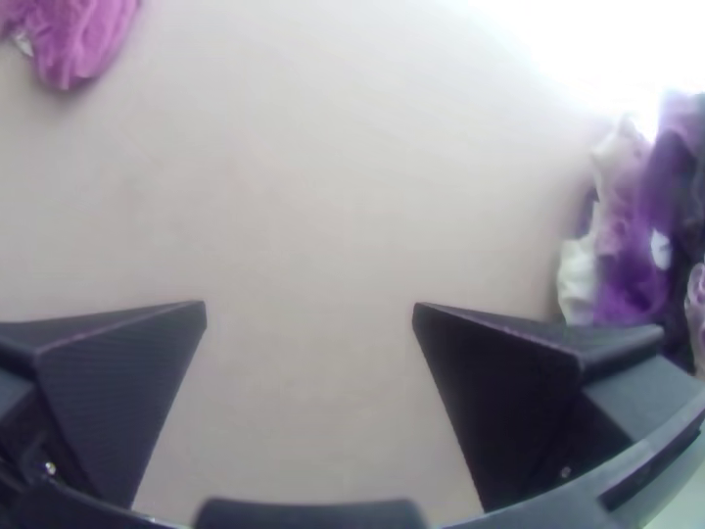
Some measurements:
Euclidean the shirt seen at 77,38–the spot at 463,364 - 37.7 cm
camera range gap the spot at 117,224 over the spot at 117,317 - 16.0 cm
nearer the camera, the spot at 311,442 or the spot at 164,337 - the spot at 164,337
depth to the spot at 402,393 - 25.2 cm
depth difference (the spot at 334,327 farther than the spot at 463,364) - 16.3 cm
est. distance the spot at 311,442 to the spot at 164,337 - 20.5 cm
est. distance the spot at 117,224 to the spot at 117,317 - 21.4 cm
